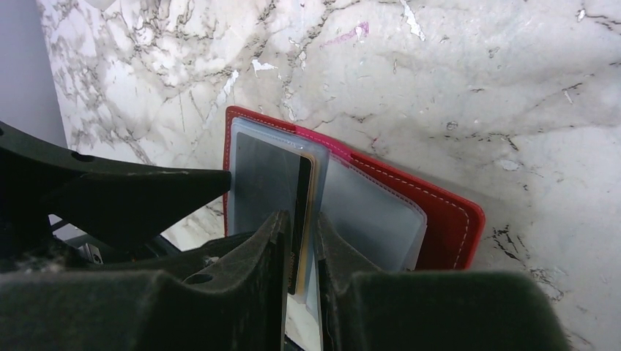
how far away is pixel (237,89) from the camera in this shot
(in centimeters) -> 19.4 centimeters or so.
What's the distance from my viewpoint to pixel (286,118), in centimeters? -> I'd estimate 17.1 centimeters.
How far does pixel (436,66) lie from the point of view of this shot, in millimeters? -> Close to 115 millimeters.
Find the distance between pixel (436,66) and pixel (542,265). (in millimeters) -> It's about 79 millimeters.
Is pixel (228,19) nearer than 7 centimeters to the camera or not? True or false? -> False
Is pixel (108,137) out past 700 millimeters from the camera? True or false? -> False
